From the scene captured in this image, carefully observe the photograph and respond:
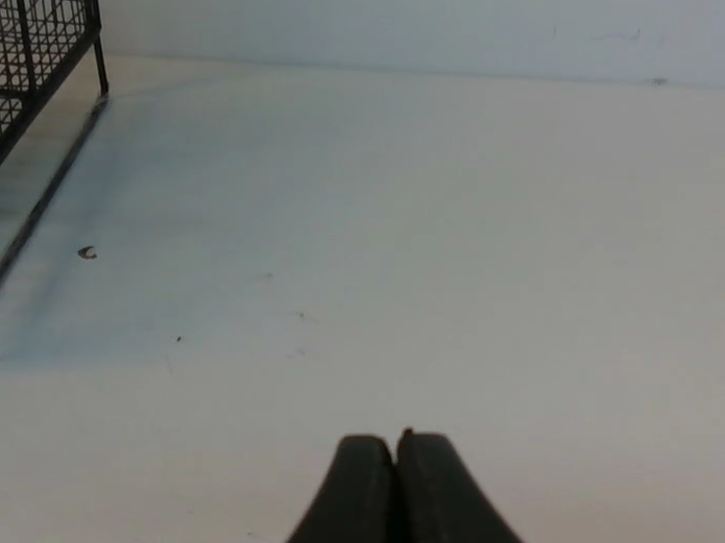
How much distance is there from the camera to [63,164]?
1.550ft

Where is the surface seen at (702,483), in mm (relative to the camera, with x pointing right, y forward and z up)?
(115, 322, -72)

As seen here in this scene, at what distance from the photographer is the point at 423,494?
0.10 metres

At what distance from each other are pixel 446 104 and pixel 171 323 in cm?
25.0

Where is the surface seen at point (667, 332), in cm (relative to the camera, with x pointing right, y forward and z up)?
(12.5, 38.9, -2.5)

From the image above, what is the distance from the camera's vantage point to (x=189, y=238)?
0.42 m

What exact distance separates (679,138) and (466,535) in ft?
1.60

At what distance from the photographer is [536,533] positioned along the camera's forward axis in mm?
300

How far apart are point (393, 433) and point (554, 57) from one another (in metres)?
0.33

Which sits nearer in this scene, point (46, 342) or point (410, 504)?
point (410, 504)

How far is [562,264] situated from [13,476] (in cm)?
24.6

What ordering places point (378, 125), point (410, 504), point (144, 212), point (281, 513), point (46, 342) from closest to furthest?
point (410, 504), point (281, 513), point (46, 342), point (144, 212), point (378, 125)

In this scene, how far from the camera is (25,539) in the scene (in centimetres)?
28.7

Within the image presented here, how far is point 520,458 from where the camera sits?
327 millimetres

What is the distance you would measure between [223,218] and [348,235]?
0.195 feet

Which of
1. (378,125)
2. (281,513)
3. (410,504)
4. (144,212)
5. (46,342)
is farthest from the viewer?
(378,125)

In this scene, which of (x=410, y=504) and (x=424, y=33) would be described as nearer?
(x=410, y=504)

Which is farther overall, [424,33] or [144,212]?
[424,33]

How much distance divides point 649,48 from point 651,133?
67 millimetres

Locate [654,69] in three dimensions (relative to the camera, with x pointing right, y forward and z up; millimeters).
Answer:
(180, 581, 125)

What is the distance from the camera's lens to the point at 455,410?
1.129ft

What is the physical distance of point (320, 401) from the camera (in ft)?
1.13

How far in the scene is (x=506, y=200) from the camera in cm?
47.0
